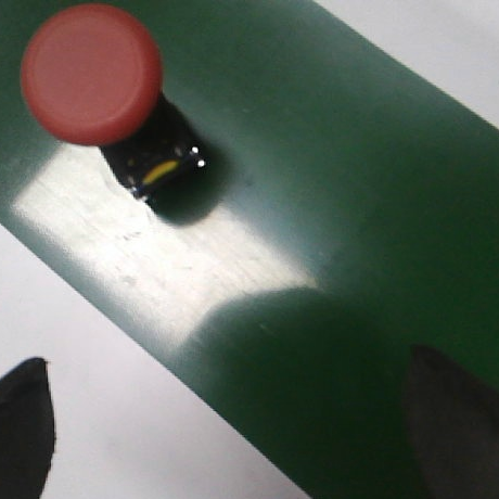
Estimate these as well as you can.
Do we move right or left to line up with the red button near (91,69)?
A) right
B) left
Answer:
B
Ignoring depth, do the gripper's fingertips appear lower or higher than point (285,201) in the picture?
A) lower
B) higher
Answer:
A
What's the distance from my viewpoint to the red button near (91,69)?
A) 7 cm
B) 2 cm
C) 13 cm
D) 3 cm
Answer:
C
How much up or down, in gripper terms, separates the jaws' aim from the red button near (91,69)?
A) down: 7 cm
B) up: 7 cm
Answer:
B
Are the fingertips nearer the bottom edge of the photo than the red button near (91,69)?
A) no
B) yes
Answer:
B
